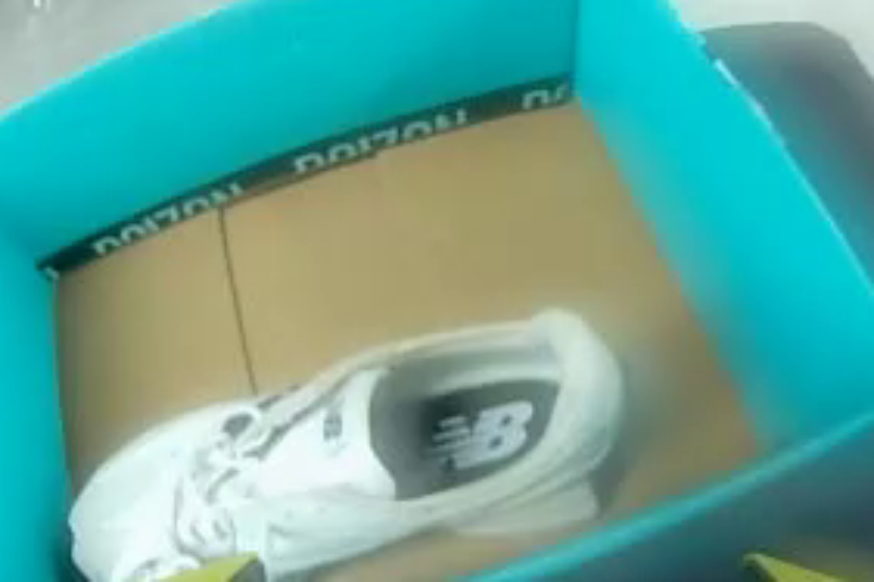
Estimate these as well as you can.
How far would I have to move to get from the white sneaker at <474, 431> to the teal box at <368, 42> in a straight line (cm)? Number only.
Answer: 21.6
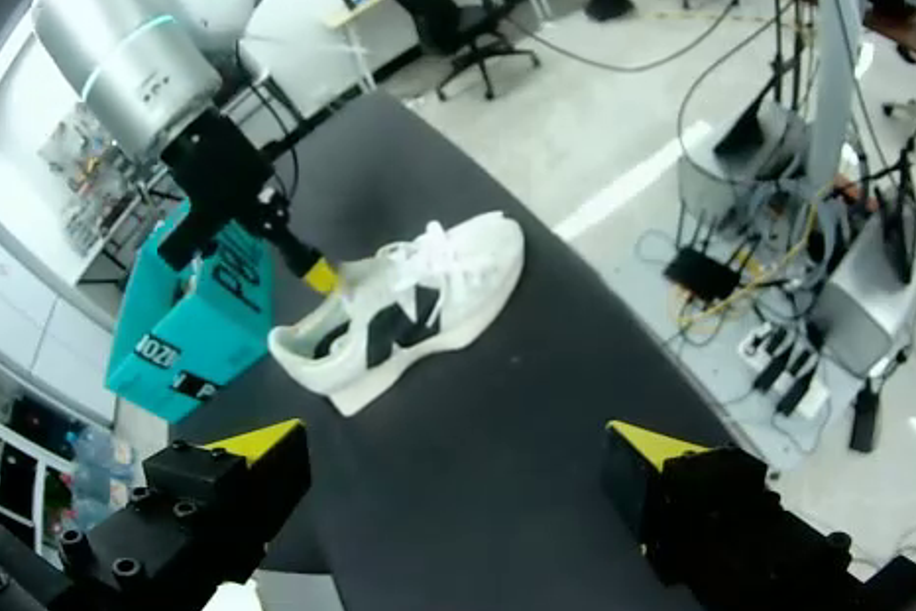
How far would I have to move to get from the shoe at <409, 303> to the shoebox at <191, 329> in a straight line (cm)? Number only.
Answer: 33.7
